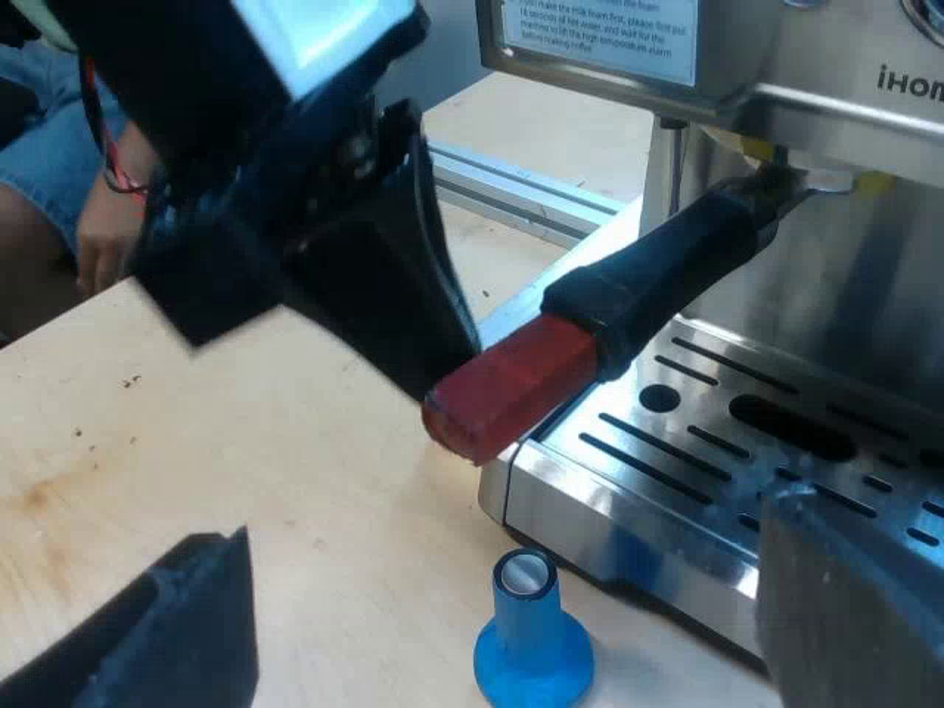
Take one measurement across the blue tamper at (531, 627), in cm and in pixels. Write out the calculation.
True span ≈ 4.3 cm
Opposite edges: (483, 627), (584, 627)
Span in pixels = 584 − 483 = 101 px
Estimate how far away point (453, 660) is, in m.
0.39
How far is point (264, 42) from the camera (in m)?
0.18
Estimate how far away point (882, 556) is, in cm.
8.8
